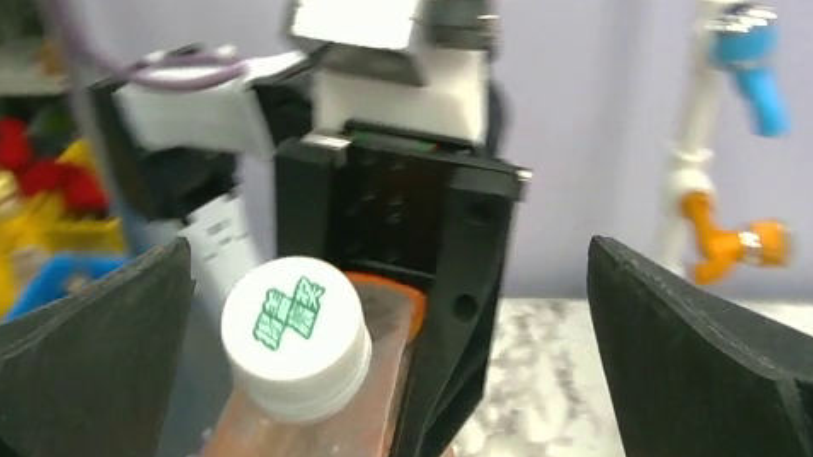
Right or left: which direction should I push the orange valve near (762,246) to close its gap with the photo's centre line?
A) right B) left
B
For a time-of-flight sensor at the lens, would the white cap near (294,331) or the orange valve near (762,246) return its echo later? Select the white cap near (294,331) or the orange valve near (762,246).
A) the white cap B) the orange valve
B
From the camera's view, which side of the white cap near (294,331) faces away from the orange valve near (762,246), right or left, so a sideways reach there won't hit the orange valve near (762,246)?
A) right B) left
B
